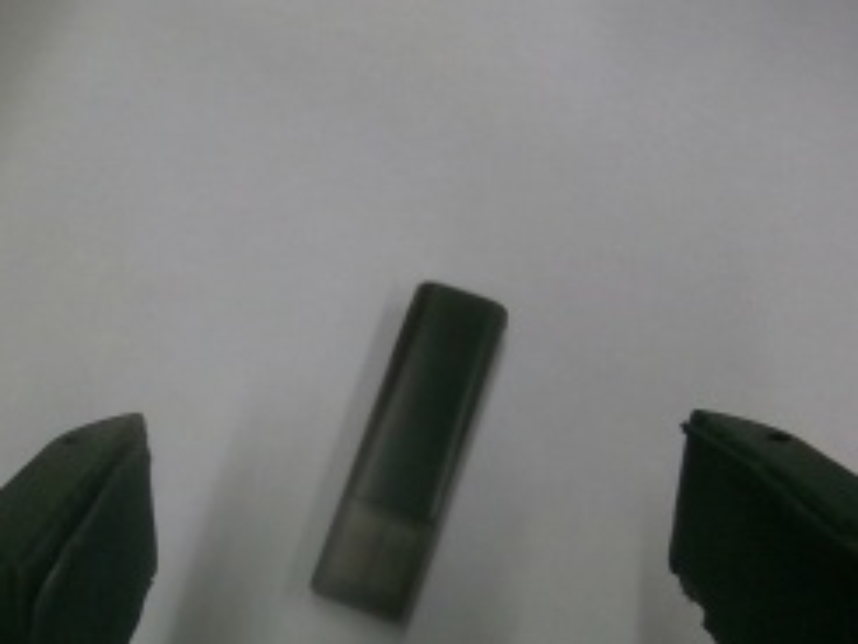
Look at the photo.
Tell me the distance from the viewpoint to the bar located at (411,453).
The bar located at (411,453) sits about 13.1 cm away.
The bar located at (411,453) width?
Roughly 1.8 cm.
